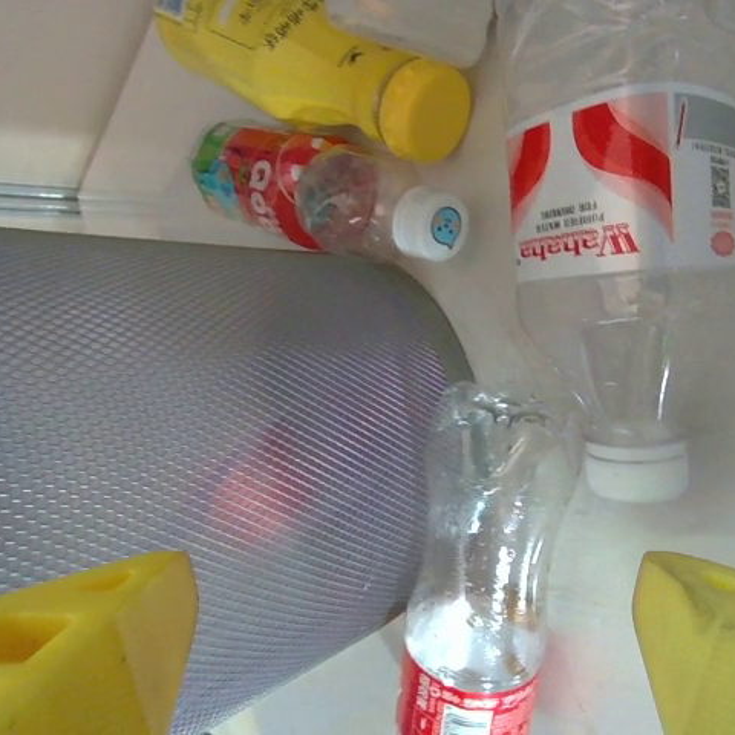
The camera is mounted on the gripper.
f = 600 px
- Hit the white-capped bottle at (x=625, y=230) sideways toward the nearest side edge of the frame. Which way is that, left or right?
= right
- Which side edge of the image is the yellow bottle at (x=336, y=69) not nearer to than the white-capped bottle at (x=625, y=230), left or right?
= right
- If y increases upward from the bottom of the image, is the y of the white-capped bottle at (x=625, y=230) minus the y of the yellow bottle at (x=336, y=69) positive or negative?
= negative
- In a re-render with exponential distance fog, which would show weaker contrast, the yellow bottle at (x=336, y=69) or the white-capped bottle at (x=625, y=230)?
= the yellow bottle
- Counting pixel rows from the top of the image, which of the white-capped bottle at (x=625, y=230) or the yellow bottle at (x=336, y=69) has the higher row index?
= the white-capped bottle
